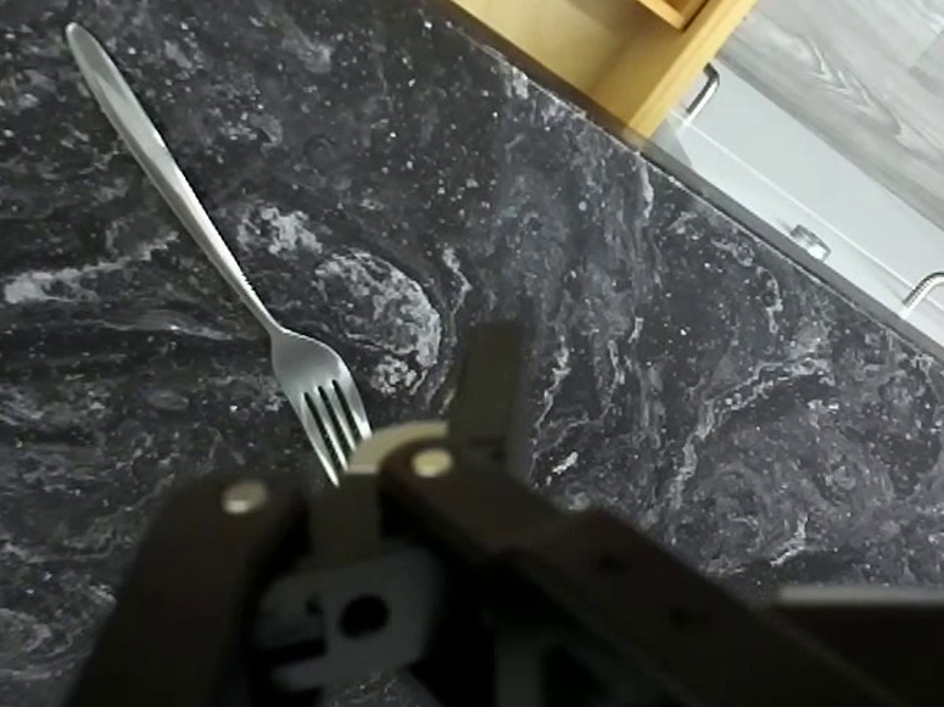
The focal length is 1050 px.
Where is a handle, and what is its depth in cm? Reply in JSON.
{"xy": [102, 76], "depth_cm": 36.0}
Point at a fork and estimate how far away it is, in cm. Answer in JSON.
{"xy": [306, 364], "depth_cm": 41.5}
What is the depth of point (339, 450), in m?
0.422
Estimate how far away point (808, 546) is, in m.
0.494
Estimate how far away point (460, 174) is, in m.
0.393
